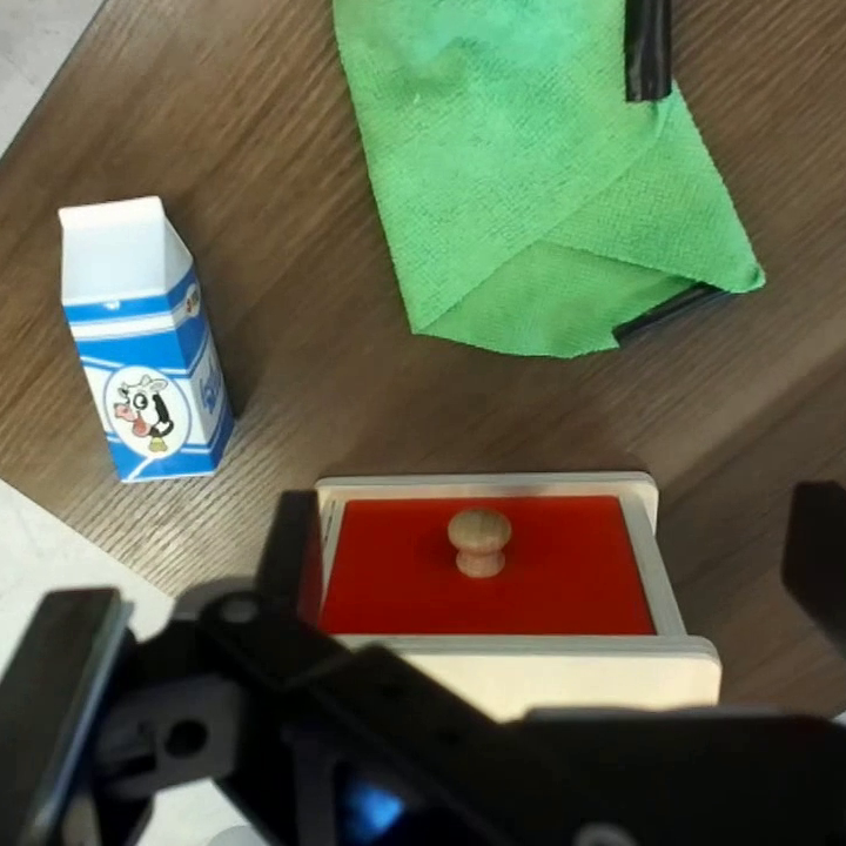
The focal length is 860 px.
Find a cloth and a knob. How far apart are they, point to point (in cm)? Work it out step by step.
Cloth: pixel (517, 176), depth ≈ 30.3 cm
Knob: pixel (479, 529), depth ≈ 31.7 cm
Gap in the image plane ≈ 12.6 cm
Depth gap = 31.7 − 30.3 = 1.4 cm
Total distance = √(gap in the image plane² + depth gap²) = √(12.6² + 1.4²) = 12.7 cm
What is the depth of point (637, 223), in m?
0.308
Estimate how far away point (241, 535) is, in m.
0.405
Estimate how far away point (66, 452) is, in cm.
38.9
